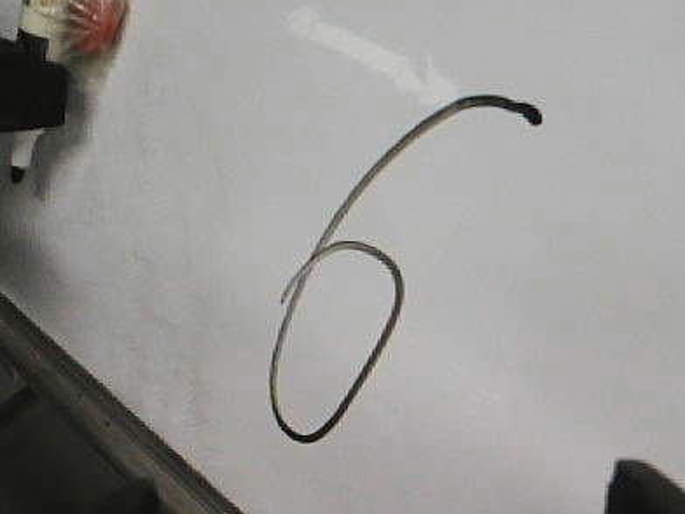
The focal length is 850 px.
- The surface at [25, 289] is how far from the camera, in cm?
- I'd say 37.2 centimeters.
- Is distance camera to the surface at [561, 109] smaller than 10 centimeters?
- no
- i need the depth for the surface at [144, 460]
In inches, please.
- The surface at [144, 460] sits about 12.7 inches away.
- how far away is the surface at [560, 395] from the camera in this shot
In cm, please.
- The depth is 22.4 centimeters.
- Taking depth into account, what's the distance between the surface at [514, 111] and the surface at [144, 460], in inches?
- About 7.5 inches.
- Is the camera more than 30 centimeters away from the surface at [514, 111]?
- no
